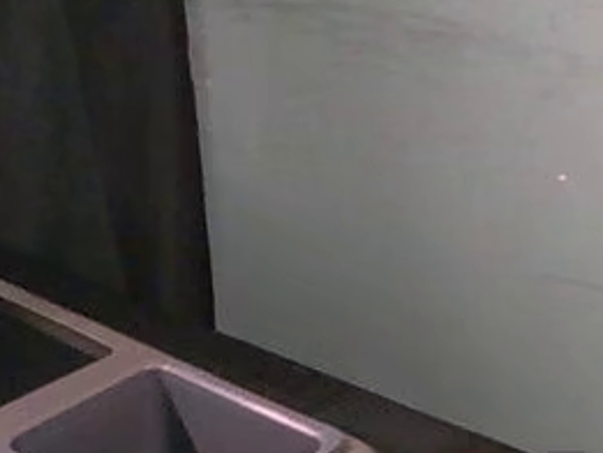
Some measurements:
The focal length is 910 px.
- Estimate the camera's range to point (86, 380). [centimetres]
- Its depth is about 23.9 centimetres.
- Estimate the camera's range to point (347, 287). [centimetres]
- Its depth is about 92.2 centimetres.
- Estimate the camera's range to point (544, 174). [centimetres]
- Its depth is about 73.4 centimetres.
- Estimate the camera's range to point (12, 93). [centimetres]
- Its depth is about 92.1 centimetres.
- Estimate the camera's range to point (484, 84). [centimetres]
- Its depth is about 74.3 centimetres.
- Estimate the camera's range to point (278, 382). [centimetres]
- Its depth is about 54.6 centimetres.
